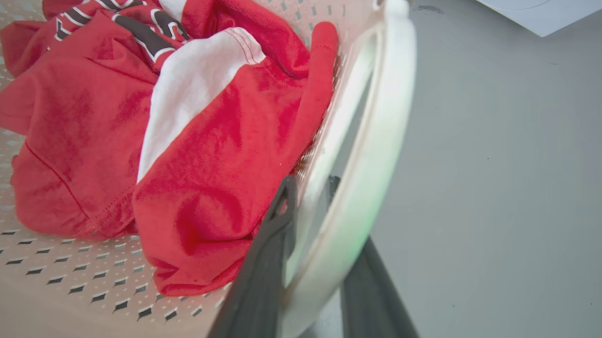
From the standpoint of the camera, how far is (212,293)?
0.15 m

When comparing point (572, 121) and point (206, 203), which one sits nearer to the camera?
point (206, 203)

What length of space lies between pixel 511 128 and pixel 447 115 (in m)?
0.12

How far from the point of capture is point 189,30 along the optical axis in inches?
7.81

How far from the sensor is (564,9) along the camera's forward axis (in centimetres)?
33.1

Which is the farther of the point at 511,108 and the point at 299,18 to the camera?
the point at 511,108

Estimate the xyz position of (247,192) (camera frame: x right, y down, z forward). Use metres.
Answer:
(-0.035, 0.015, 0.164)

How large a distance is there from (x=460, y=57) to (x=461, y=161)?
178 millimetres

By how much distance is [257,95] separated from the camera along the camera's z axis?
0.578ft

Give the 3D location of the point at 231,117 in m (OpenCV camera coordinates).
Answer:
(-0.047, -0.035, 0.174)

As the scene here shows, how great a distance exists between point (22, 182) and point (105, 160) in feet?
0.17

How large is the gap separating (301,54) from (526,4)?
415 mm

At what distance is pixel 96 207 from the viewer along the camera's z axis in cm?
16.7

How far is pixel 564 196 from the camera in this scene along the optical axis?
1.406 ft

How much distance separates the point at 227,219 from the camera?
15.6 centimetres

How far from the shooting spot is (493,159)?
0.43 metres

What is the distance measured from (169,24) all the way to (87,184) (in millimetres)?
125

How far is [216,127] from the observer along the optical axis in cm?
16.8

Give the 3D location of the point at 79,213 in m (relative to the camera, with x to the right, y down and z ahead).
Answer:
(-0.146, 0.029, 0.165)

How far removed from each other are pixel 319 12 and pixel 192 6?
9.8 cm
